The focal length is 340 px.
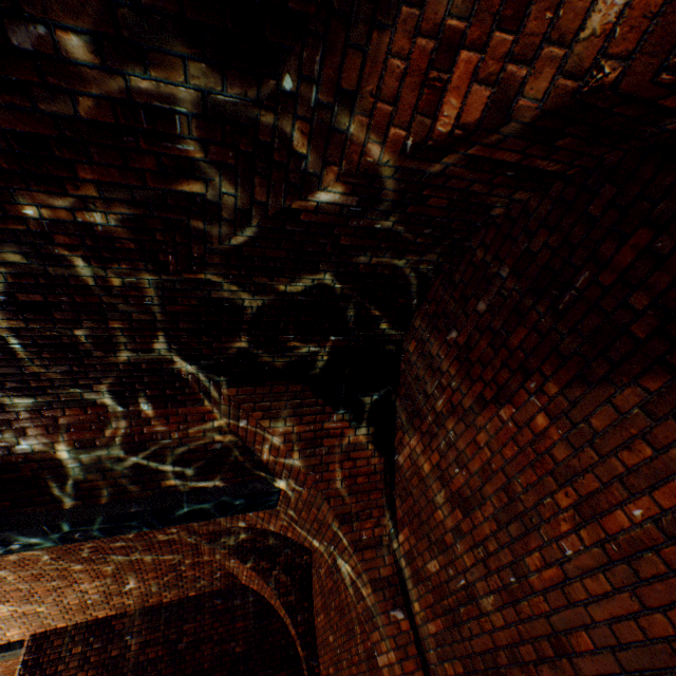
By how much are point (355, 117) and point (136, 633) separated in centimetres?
899

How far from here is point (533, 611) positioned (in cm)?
203

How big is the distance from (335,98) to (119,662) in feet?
29.8

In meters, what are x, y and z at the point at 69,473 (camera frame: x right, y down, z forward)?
(-2.56, 1.29, 3.22)

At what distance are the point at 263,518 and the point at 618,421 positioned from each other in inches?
178

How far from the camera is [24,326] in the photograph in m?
2.32

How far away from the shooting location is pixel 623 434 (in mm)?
1569

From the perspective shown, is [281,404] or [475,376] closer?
[475,376]

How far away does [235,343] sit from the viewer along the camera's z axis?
2.90 metres

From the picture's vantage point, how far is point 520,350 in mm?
2104

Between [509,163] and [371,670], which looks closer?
[509,163]

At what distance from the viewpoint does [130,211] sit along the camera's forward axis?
6.37 ft

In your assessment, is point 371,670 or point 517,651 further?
point 371,670

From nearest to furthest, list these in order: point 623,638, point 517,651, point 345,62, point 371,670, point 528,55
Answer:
point 528,55 → point 345,62 → point 623,638 → point 517,651 → point 371,670

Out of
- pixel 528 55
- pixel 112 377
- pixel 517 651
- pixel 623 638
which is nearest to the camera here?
pixel 528 55

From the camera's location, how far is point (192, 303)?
8.28 ft

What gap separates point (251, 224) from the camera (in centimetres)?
204

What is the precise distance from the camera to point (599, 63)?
3.62ft

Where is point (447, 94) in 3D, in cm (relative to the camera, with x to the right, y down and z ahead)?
(45, -100, 138)

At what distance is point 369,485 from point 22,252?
357cm

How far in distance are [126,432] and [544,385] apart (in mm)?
3455

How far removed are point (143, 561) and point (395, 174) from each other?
7.19m

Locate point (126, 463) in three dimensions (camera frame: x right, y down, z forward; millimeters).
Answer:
(-2100, 1241, 3352)
